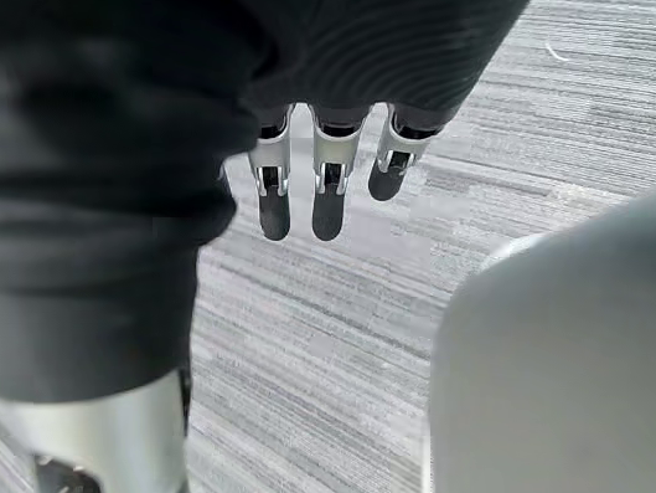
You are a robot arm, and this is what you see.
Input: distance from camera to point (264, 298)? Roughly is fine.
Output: 63 cm
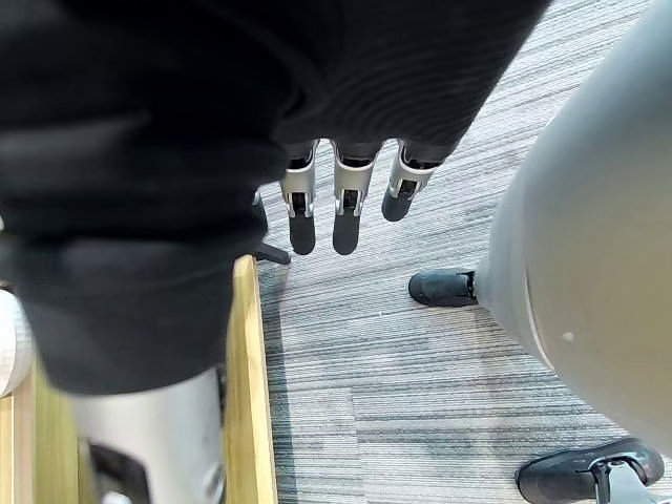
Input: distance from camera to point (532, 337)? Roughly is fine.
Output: 15 cm
